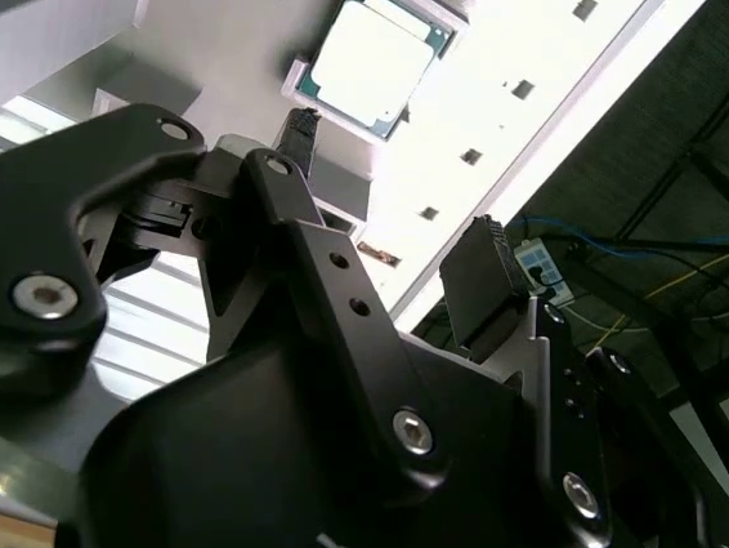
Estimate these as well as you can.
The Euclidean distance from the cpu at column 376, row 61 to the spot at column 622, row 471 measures 17.7cm.
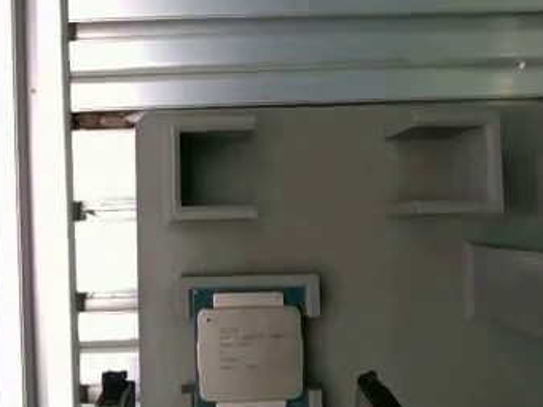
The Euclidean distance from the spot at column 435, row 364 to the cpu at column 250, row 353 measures 8.4cm.
